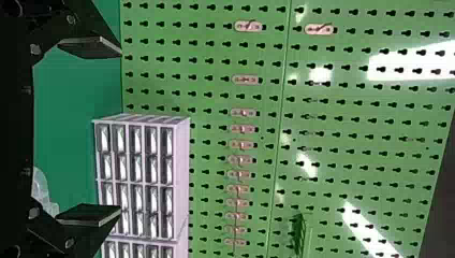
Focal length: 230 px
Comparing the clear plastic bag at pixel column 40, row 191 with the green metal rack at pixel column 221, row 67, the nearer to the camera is the clear plastic bag.
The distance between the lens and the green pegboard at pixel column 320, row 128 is 70.6cm.
